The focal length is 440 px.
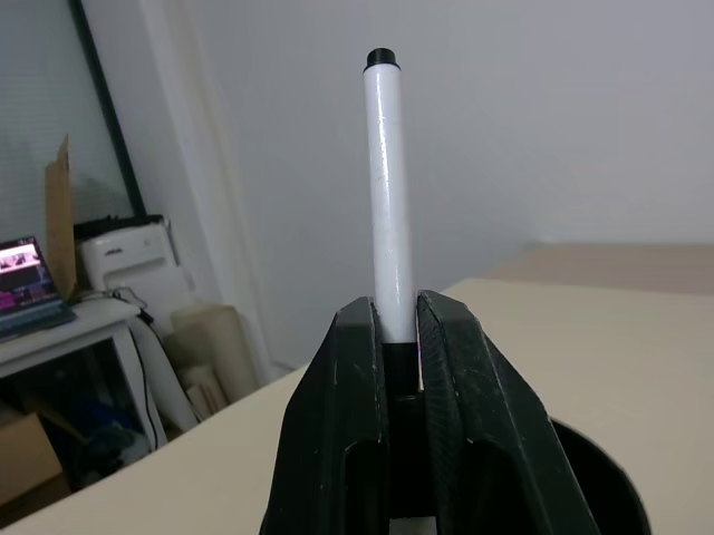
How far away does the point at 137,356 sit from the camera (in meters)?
1.019

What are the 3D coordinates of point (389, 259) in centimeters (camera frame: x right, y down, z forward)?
(0.7, -0.3, 9.4)

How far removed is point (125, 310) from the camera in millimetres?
983

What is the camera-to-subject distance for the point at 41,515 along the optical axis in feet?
1.013

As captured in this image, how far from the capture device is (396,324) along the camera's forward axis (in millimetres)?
90

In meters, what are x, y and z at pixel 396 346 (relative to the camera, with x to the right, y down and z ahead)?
(0.008, 0.015, 0.087)

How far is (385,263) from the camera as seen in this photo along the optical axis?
9.4cm

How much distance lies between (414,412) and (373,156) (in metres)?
0.058

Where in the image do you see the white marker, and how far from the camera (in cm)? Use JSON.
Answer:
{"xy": [388, 190], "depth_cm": 9.8}

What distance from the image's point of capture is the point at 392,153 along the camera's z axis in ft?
0.328

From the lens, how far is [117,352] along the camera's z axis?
989mm

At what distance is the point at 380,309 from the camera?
0.092 m
